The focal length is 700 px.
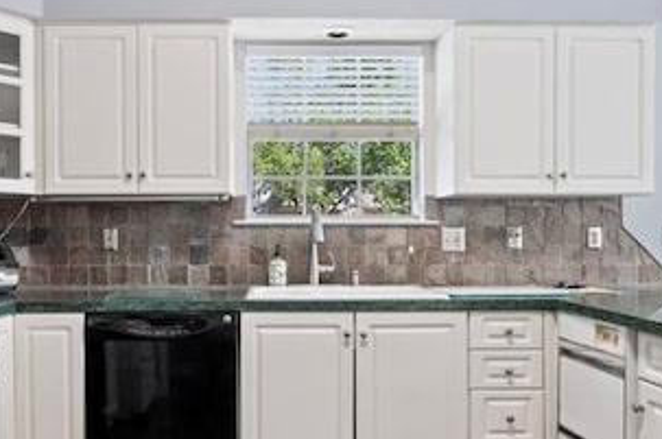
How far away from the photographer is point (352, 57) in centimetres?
369

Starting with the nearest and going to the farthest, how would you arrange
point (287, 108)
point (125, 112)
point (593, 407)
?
point (593, 407) → point (125, 112) → point (287, 108)

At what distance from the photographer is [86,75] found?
310cm

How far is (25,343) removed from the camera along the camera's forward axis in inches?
108

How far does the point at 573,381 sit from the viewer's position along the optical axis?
9.16 feet

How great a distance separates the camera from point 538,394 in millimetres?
2959

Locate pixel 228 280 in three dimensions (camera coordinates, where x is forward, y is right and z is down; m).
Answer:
(3.46, -0.52, 0.31)

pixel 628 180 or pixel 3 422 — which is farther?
pixel 628 180

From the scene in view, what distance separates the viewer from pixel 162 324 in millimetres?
2789

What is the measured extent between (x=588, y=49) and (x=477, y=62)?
50 cm

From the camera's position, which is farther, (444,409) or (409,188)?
(409,188)

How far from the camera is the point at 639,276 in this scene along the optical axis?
142 inches

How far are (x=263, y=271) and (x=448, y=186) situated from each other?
3.23ft

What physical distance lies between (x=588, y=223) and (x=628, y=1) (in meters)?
1.05

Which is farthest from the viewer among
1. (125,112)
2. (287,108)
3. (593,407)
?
(287,108)

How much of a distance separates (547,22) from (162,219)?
202 cm

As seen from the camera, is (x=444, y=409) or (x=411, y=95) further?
(x=411, y=95)

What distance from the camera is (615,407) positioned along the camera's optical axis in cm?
247

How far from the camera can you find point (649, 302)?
110 inches

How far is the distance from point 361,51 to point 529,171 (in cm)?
106

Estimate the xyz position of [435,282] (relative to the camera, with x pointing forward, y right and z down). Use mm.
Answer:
(3546, 510, 317)

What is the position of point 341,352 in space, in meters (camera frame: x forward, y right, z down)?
(2.87, 0.04, 0.55)

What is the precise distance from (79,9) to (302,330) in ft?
5.72
